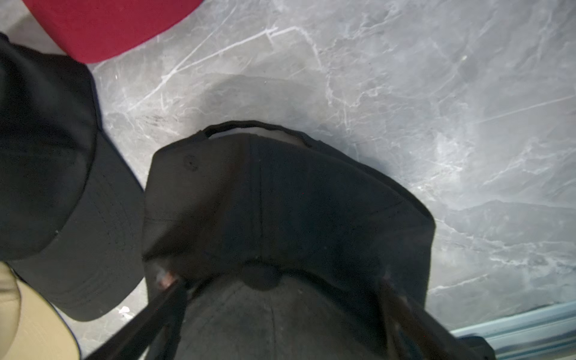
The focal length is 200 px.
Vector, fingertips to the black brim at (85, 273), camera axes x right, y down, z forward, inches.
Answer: -7.7, 1.6, 4.1
